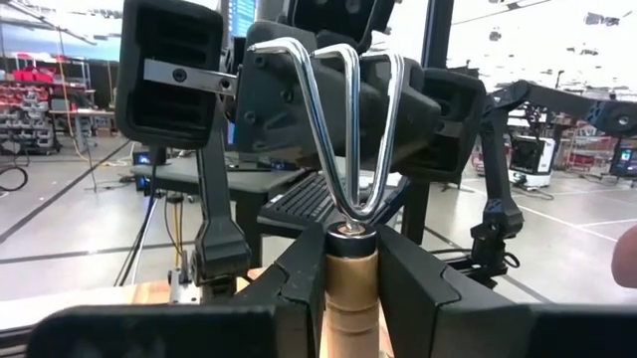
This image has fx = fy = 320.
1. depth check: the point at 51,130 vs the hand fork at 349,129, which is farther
point at 51,130
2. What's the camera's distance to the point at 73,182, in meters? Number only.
4.14
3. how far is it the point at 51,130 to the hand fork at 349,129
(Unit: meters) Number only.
6.43
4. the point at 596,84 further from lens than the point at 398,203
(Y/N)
Y
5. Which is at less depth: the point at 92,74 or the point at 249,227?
point at 249,227
